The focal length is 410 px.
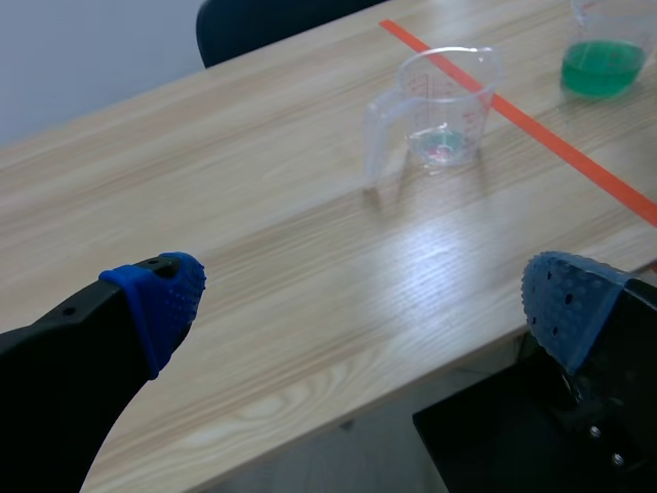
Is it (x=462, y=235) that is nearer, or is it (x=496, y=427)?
(x=462, y=235)

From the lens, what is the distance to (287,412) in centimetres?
28.8

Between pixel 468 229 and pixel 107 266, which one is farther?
pixel 107 266

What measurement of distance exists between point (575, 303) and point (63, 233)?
513 millimetres

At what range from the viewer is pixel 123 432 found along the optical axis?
299mm

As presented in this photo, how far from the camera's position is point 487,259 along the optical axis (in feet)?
1.103

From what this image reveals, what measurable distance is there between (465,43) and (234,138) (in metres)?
0.343

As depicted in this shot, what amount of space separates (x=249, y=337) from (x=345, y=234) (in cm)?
12.8

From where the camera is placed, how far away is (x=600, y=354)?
0.084 m

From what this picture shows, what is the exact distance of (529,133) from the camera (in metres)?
0.421

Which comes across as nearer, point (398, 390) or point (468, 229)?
point (398, 390)

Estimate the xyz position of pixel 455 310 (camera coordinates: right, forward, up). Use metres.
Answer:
(0.096, 0.313, -0.044)

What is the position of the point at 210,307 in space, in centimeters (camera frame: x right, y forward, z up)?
(-10.7, 35.6, -4.7)

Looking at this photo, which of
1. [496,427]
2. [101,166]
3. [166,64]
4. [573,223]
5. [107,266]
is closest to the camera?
[573,223]

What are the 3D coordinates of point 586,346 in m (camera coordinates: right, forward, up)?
(0.055, 0.087, -0.020)

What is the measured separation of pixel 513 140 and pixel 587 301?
1.252 feet

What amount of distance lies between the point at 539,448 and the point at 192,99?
651 mm

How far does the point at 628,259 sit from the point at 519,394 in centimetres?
25.7

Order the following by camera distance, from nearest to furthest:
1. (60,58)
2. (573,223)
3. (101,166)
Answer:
1. (573,223)
2. (101,166)
3. (60,58)

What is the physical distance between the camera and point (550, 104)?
0.442 meters

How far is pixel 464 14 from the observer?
606mm

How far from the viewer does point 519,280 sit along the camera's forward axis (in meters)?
0.319

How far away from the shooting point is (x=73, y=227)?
0.457 metres
